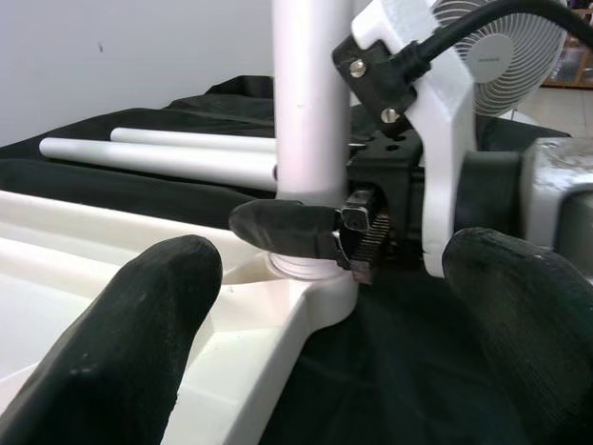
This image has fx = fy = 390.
Comparing how far the point at column 563, row 382 and the point at column 550, row 161 are from the camera, the nearer is the point at column 563, row 382.
The distance from the camera to the point at column 295, row 250 comes out to 7.4 inches.
The depth of the point at column 311, row 392 is 8.0 inches.
Of the two, the point at column 196, row 184 and the point at column 320, row 370, the farther is the point at column 196, row 184.
From the lens, the point at column 543, row 339 is about 2.6 inches away.
The distance from the point at column 543, row 339 to the point at column 196, row 184 is 13.2 inches.
